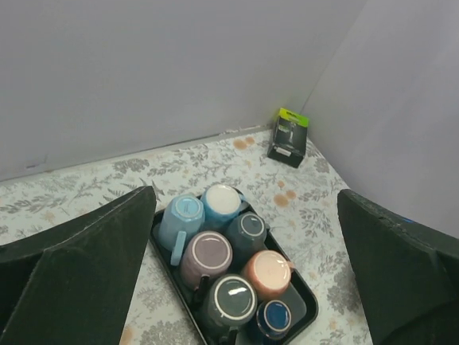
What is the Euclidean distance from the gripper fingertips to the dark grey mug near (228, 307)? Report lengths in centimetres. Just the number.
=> 42.2
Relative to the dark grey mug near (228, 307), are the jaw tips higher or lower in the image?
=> higher
